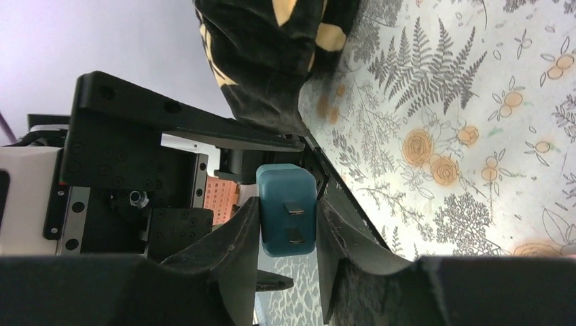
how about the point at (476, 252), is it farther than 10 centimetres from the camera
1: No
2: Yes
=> 2
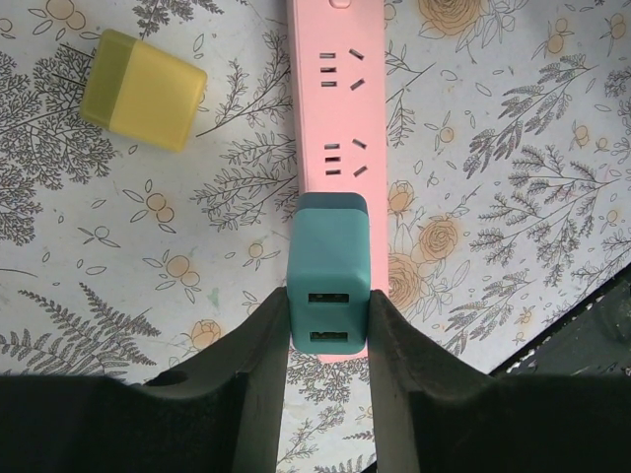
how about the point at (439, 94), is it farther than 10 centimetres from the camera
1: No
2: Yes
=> 2
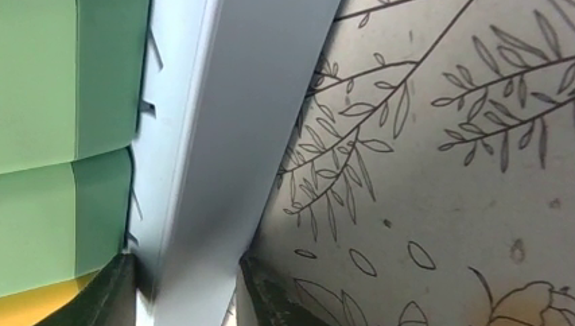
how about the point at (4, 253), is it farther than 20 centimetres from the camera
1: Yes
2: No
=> 2
